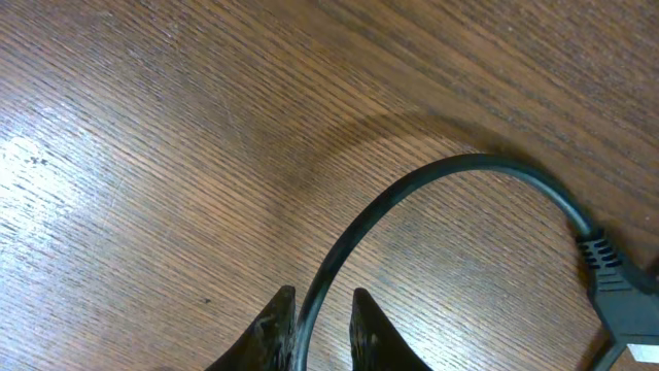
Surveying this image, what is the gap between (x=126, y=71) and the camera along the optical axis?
115mm

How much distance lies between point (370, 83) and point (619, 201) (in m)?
0.103

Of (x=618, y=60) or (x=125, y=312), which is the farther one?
(x=125, y=312)

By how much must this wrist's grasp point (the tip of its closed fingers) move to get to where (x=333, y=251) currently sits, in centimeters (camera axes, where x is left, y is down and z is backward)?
(-0.2, -1.0, -2.8)

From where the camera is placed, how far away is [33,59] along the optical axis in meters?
0.114

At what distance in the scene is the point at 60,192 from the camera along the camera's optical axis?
0.410 ft

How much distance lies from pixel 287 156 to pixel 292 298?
0.178 ft

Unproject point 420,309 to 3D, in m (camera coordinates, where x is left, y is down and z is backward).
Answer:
(-0.036, 0.050, -0.135)

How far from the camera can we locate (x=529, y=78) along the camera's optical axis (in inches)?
4.50

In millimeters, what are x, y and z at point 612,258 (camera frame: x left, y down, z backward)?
(-105, 27, -124)

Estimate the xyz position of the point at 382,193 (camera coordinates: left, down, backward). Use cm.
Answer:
(-1.9, 0.3, -12.3)

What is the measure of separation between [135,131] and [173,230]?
1.53 inches

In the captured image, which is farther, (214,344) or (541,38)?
(214,344)

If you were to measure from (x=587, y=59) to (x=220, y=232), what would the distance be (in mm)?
144

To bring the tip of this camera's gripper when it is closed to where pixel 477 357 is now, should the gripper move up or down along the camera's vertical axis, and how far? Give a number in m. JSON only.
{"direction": "down", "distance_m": 0.038}

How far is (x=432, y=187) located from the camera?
0.404 feet

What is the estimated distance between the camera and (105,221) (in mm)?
128

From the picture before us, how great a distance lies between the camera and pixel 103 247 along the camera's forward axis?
0.427 feet

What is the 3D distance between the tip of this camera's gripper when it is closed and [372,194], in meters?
0.045

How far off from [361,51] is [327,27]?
0.045ft

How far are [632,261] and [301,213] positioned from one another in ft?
0.426

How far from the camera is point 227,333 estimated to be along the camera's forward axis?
138mm

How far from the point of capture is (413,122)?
118mm

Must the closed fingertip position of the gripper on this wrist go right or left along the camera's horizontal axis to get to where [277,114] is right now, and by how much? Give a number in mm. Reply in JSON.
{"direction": "left", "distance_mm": 18}

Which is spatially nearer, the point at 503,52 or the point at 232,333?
the point at 503,52
